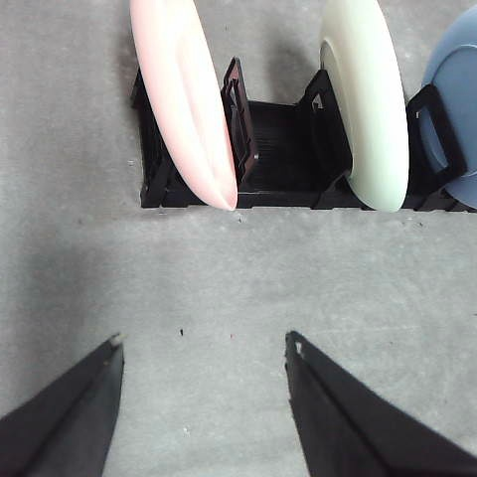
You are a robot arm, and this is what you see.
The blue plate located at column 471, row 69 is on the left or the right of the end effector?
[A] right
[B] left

[A] right

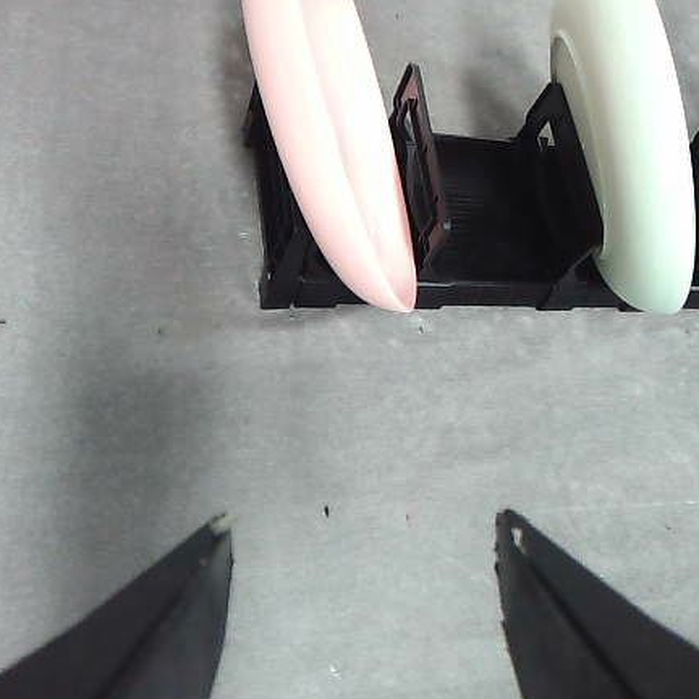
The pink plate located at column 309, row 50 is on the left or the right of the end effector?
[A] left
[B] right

[A] left

